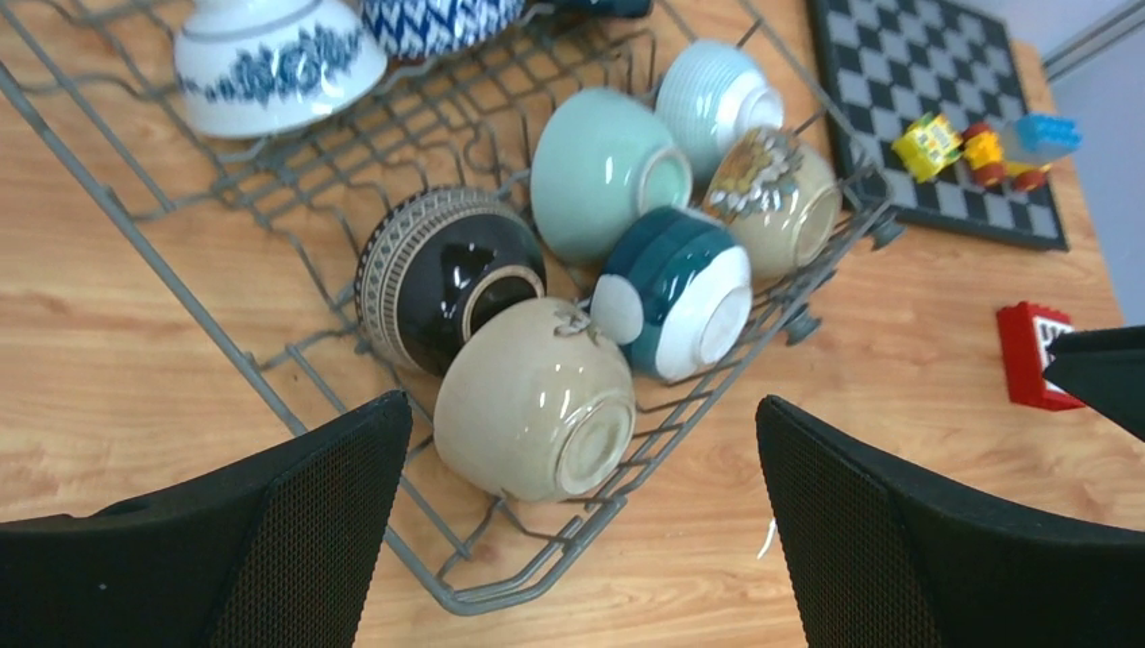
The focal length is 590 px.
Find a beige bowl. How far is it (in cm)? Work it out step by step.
Pixel: (535, 412)
Opposite edges: (467, 479), (608, 339)
Span in pixels = sqrt((608 - 467)^2 + (479 - 339)^2) = 199 px
True span: about 10.2 cm
Distance = focal length * true span / span in pixels = 590 * 10.2 / 199 = 30.2 cm
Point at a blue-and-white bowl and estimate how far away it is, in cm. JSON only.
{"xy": [670, 309], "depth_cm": 32.8}
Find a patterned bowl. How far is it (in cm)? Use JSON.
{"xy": [280, 61], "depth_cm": 29.3}
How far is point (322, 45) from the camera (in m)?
0.302
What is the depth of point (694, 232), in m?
0.339
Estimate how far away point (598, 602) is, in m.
0.368
